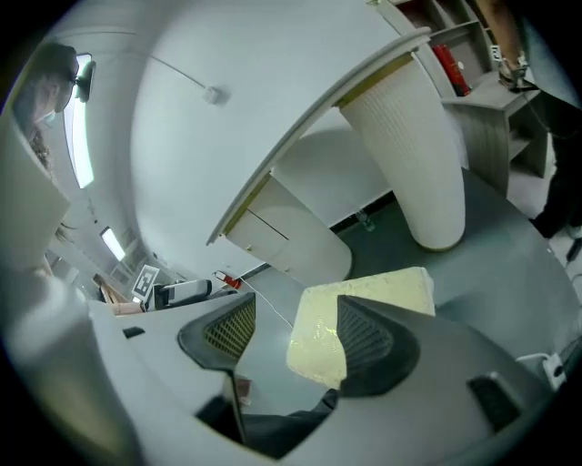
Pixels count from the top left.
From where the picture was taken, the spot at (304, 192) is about 36 inches away.
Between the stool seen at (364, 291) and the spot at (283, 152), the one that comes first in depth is the stool seen at (364, 291).
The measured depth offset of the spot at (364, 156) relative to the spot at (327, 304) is 14 inches.
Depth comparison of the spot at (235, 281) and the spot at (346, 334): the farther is the spot at (235, 281).
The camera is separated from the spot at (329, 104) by 8 inches.
